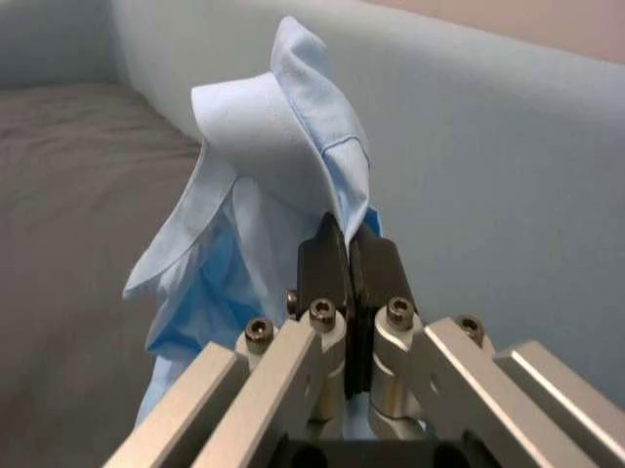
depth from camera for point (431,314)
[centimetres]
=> 59.8 cm
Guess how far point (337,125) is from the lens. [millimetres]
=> 142 mm
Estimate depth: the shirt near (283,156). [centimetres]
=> 13.4 cm
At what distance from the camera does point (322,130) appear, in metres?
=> 0.140 m
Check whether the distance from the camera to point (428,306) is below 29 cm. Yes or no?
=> No
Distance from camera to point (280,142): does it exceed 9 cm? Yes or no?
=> Yes
